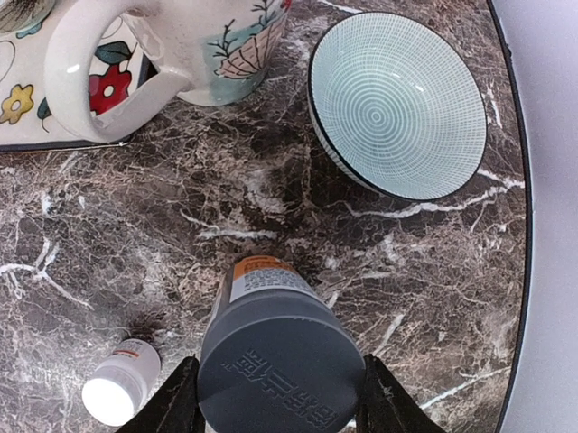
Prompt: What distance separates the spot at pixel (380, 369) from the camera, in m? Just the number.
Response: 0.082

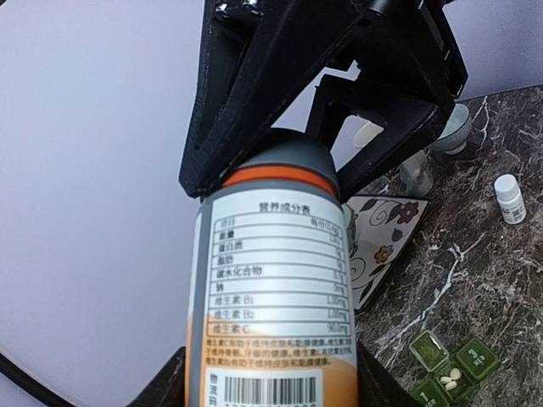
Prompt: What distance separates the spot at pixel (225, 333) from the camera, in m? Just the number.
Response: 0.066

